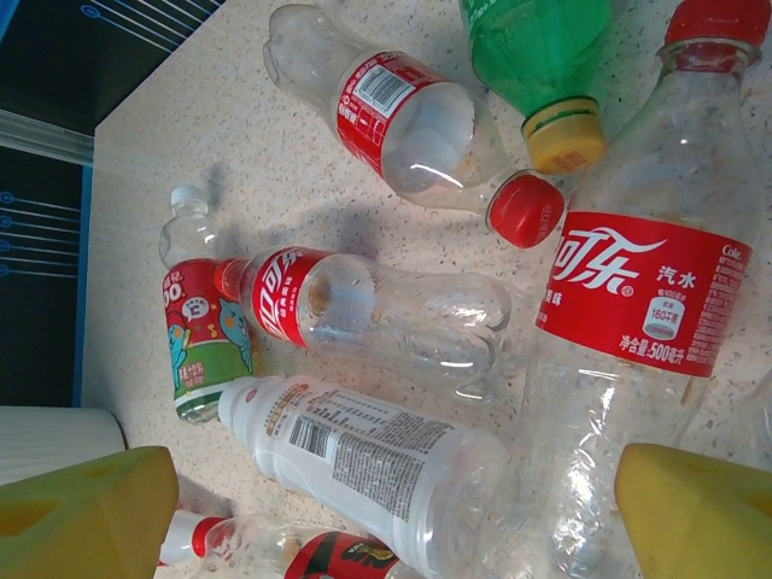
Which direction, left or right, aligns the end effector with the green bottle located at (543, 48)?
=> right
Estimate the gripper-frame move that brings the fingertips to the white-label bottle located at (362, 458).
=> 1.4 centimetres to the left; 9.3 centimetres down; 9.4 centimetres forward
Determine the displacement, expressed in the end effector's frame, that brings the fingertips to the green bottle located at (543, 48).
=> 6.2 centimetres to the right; 7.8 centimetres up; 15.1 centimetres forward
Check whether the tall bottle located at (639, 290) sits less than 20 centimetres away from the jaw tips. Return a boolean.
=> true
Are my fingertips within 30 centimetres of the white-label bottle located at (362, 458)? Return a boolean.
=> true
